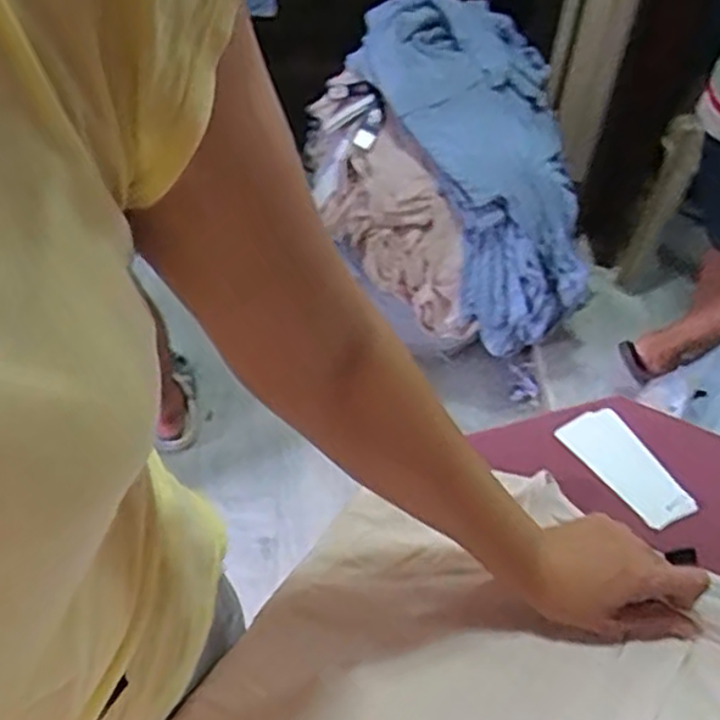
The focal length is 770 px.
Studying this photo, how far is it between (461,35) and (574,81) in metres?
0.282

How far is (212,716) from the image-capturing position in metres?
0.520

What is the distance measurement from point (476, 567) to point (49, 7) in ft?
1.531

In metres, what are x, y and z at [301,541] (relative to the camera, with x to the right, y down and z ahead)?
(-0.114, 0.353, 1.505)

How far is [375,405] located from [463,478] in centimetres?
7.9

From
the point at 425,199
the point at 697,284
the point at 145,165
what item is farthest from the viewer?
the point at 697,284

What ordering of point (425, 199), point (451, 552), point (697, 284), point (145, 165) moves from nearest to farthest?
point (145, 165), point (451, 552), point (425, 199), point (697, 284)

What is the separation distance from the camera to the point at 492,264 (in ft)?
4.846

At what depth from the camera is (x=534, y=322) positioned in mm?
1553

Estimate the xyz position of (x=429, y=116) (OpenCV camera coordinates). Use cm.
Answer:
(13.0, -45.5, 143.9)

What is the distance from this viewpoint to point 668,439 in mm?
678

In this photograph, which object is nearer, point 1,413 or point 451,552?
point 1,413

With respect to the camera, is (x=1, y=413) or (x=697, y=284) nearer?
(x=1, y=413)

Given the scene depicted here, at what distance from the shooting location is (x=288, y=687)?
0.535m

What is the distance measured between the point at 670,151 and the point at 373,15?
0.709 meters

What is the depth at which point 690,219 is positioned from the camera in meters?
1.764

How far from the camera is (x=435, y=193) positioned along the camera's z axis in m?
1.433

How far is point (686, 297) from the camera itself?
1830mm

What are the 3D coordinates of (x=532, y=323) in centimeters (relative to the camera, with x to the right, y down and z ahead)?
(34.9, -7.4, 155.2)

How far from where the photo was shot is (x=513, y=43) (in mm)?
1586

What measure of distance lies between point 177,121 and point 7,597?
178mm

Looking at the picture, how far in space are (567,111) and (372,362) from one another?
142.1 cm
